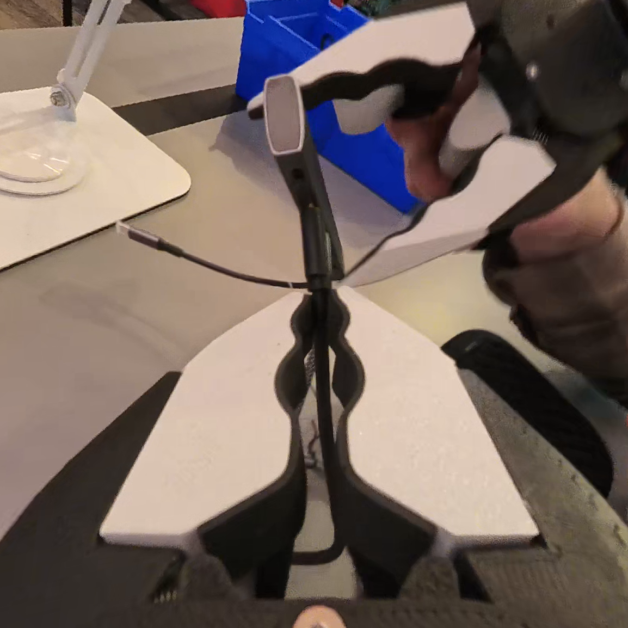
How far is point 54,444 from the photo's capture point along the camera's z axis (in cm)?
24.1

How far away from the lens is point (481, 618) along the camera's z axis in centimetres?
4.8

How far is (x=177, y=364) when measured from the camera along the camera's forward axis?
30.1cm

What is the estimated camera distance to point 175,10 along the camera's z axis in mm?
2414

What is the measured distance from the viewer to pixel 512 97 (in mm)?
195

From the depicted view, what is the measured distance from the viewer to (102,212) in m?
0.355

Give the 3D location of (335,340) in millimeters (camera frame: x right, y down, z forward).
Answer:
(6, 8, 124)

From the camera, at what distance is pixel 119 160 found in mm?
399

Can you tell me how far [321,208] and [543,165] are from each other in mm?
111

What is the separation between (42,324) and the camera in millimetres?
282

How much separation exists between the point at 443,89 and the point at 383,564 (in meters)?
0.199

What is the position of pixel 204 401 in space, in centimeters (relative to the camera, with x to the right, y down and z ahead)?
(-2.1, 1.7, 8.5)

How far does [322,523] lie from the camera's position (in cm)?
27.1

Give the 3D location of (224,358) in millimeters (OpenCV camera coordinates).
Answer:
(-20, 10, 97)
